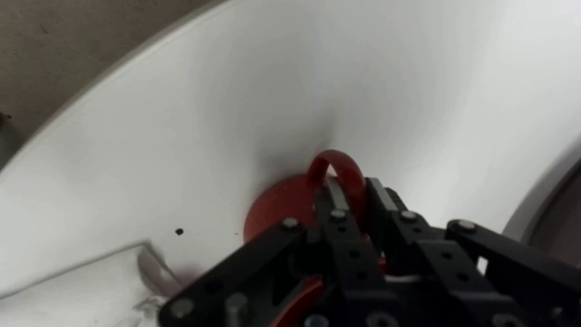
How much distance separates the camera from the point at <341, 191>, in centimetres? 15.4 cm.
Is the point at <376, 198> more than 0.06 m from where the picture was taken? Yes
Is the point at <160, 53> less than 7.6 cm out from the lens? No
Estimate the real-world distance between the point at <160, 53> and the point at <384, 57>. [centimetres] 11.9 cm
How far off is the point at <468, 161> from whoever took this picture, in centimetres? Looks like 25.1 cm.
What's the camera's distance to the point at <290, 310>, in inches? Its depth is about 4.5 in.
